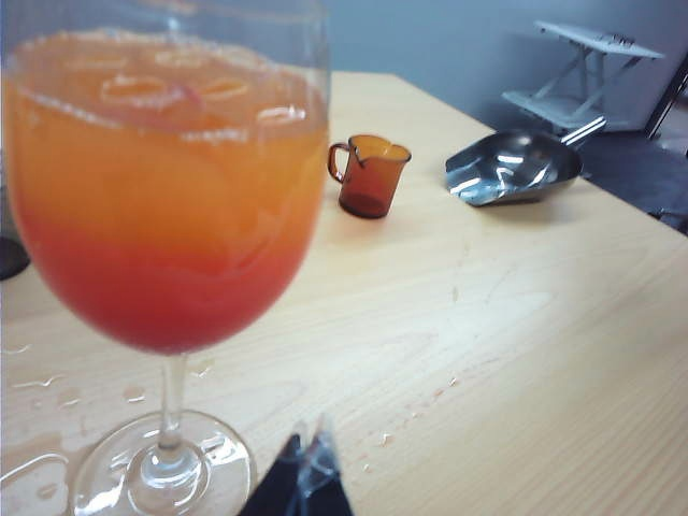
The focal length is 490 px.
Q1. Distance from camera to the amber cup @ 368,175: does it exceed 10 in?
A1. yep

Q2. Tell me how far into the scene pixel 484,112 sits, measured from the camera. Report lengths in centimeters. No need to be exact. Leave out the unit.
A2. 303

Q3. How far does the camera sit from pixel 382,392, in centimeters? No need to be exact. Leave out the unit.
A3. 28

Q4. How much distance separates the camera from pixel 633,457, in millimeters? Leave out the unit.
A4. 288

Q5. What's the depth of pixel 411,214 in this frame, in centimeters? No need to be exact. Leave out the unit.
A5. 48

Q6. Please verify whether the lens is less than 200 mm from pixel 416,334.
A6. nope

